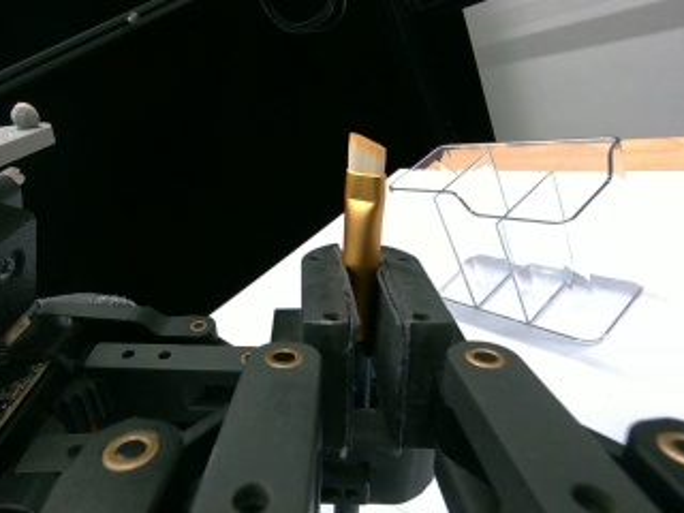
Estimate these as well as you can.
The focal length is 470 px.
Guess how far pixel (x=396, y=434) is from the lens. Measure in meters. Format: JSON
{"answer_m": 0.09}
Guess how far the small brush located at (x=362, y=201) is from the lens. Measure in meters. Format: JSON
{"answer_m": 0.10}
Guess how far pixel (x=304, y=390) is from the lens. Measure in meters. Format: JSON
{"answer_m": 0.06}
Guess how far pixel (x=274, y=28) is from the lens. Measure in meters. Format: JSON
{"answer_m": 1.09}
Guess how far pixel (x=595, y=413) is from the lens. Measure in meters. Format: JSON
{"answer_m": 0.24}
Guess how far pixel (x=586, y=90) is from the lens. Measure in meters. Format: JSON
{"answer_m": 1.38}
